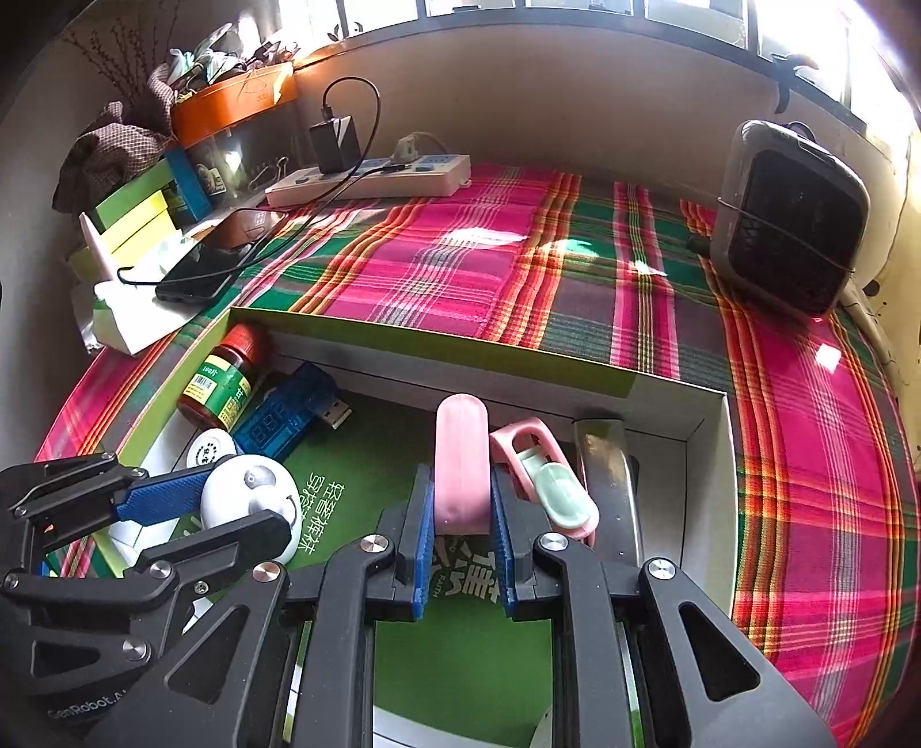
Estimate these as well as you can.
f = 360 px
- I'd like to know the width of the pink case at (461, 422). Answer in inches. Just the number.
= 0.7
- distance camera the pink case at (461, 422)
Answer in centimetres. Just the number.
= 11.9
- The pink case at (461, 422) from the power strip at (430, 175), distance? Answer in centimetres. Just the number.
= 27.5
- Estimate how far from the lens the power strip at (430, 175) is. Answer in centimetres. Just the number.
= 29.2
